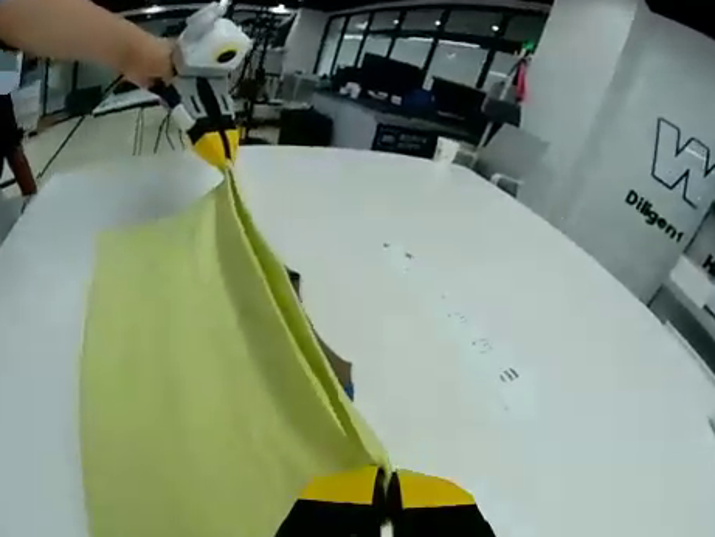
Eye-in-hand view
Comparing how far the garment located at x=193, y=396 and pixel x=566, y=114 are from the camera, the nearer is the garment located at x=193, y=396.
The z-distance from the camera to pixel x=492, y=398 is 25.4 cm.
Seen from the camera, of pixel x=376, y=47 and pixel x=238, y=180 the further one is pixel x=376, y=47.
Looking at pixel x=636, y=500 and pixel x=473, y=109, the one further back is pixel x=473, y=109.
The z-distance from the camera to pixel x=478, y=401 is 24.9 cm.
Straight-line distance, pixel x=473, y=109 to the garment located at x=193, y=396: 304.2 cm.
